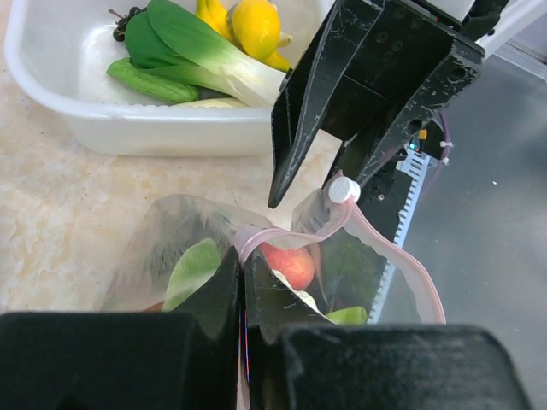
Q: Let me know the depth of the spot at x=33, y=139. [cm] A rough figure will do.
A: Its depth is about 45cm.
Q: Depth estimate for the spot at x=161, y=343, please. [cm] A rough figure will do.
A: I'd say 3cm.
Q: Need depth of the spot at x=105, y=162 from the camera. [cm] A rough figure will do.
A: Roughly 46cm from the viewpoint.
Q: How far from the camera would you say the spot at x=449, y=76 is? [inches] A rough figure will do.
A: It's about 8in away.
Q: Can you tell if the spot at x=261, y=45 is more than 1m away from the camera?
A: nope
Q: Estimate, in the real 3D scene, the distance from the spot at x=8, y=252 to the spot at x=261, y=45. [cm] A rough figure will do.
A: It's about 38cm.
